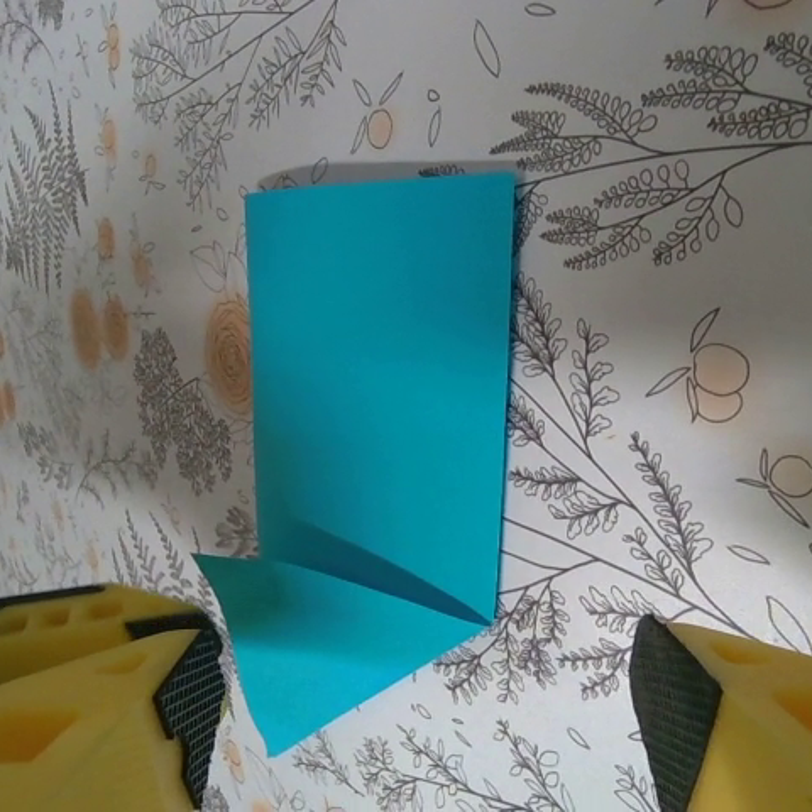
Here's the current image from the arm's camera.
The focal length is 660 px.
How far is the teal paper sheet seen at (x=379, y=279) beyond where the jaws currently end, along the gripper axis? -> It's 90 mm.
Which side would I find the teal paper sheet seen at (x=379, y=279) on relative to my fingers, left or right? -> Left, I think.
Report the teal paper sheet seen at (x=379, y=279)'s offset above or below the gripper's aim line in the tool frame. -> Move the gripper 31 mm up.
